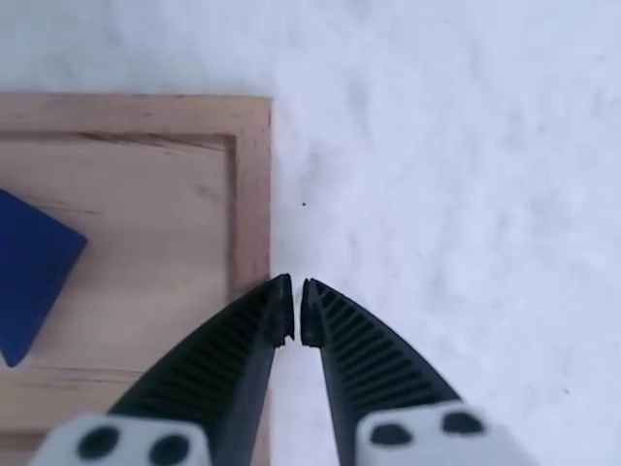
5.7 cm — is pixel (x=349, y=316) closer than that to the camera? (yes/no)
No.
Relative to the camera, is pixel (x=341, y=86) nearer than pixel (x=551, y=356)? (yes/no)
Yes.
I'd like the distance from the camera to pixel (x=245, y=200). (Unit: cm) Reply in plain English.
It's 12.3 cm away.
